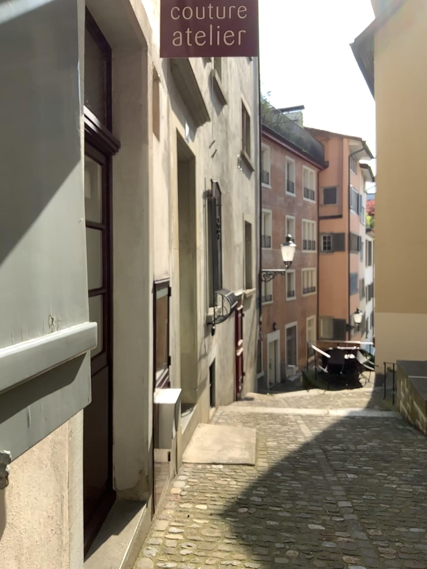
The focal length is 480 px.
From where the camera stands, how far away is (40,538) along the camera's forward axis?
1.32m

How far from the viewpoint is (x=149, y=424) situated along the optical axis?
2.97 metres

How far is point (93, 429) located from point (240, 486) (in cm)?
144

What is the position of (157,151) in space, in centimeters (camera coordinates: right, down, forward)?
(-38, -88, 318)

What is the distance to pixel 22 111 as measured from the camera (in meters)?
1.02

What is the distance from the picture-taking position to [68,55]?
1267 mm

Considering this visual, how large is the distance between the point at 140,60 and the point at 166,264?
1.29 m

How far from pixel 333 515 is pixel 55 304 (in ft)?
9.17

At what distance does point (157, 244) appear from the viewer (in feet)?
10.3

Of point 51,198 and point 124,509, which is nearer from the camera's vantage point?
point 51,198

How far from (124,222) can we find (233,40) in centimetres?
116

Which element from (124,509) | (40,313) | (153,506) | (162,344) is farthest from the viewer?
(162,344)

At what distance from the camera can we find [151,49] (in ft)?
9.30

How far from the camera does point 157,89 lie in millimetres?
3188

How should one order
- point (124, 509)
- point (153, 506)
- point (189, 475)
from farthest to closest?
1. point (189, 475)
2. point (153, 506)
3. point (124, 509)

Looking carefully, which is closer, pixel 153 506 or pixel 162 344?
pixel 153 506

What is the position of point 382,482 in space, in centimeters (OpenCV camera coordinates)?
(135, 160, 382)

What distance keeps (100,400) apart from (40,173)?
1.97 metres

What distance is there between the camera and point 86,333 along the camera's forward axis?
1.31 m

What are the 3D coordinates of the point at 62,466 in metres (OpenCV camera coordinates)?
(-0.47, 0.57, 1.48)

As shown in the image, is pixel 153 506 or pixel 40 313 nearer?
pixel 40 313

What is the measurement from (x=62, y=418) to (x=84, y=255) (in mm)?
446

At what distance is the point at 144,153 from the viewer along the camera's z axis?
2.93 meters
